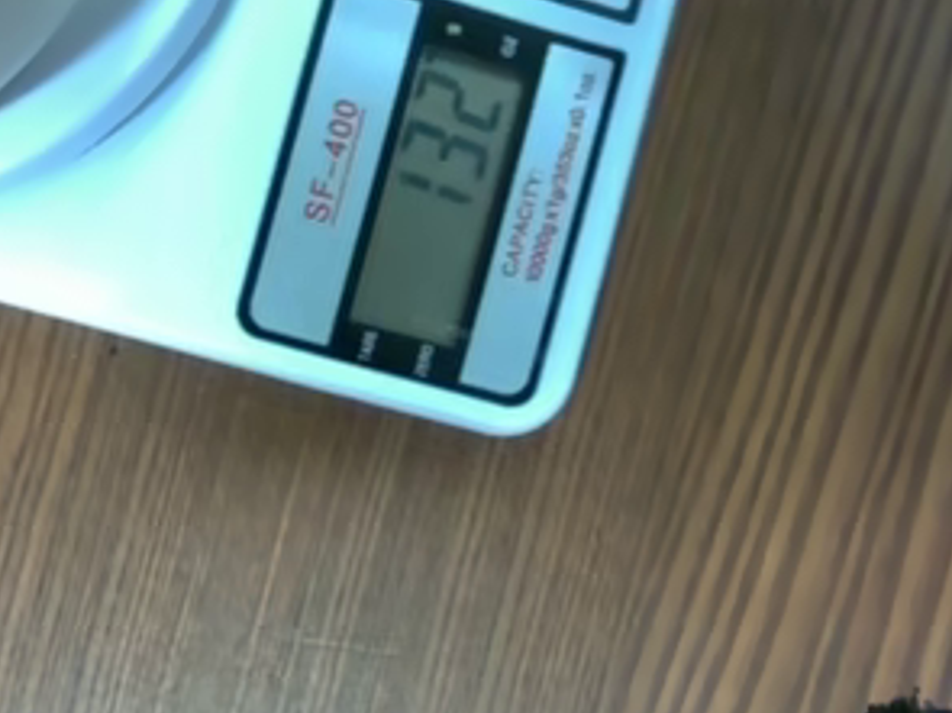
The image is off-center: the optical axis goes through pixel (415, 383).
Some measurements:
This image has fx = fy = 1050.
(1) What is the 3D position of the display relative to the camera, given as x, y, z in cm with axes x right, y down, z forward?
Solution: [0.7, -4.0, 18.8]
